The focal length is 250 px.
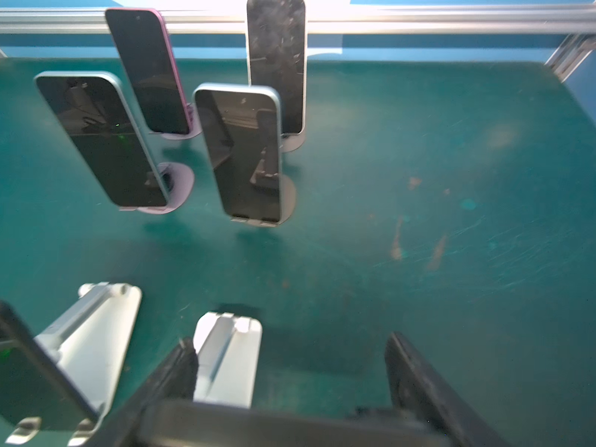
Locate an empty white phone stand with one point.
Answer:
[226,360]

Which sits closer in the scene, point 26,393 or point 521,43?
point 26,393

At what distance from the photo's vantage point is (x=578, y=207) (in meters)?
0.335

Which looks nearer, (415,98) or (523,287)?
(523,287)

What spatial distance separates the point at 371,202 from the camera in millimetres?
335

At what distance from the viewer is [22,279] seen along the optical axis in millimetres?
285

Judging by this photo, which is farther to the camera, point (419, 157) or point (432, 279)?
point (419, 157)

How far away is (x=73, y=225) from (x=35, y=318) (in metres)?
0.109

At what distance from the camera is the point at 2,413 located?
19.6 cm

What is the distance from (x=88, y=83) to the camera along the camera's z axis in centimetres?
19.3

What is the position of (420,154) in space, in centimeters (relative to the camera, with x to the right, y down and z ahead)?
(17.9, -9.6, 37.2)

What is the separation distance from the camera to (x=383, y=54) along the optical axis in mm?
475

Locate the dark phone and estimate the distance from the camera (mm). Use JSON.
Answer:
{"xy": [8, 365], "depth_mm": 159}

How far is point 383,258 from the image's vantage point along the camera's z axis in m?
0.300

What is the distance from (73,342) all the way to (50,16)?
1.778ft

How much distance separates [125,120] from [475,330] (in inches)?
15.33

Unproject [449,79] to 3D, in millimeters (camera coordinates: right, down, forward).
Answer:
(274, -245, 455)

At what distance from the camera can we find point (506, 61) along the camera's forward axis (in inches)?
18.59

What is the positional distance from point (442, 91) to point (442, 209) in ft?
0.777
